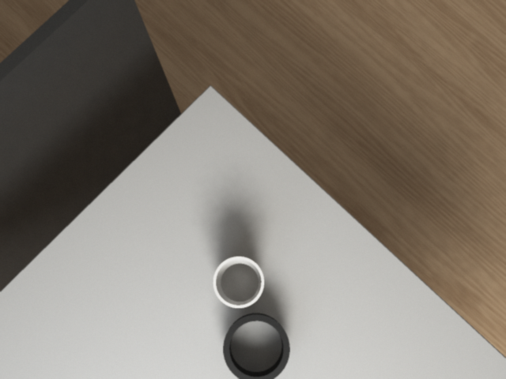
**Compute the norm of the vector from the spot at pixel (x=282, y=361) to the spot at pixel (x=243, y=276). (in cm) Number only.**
13.6

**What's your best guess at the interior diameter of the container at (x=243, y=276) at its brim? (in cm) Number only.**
6.3

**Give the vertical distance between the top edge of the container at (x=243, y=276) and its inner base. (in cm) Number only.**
7.2

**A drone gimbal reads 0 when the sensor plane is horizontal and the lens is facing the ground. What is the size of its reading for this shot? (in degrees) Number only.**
10

